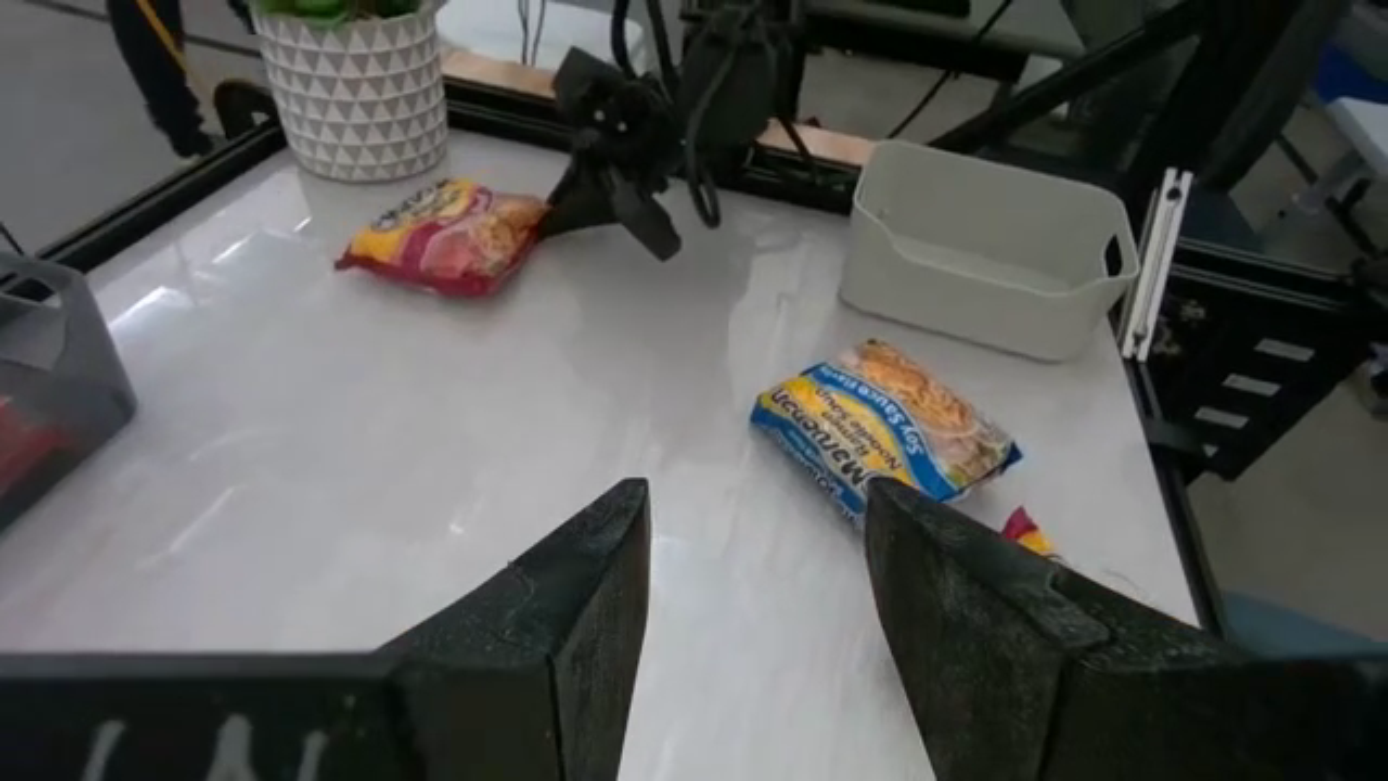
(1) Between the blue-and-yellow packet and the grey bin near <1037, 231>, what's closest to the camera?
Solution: the blue-and-yellow packet
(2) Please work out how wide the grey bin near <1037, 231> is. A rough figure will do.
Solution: ~0.18 m
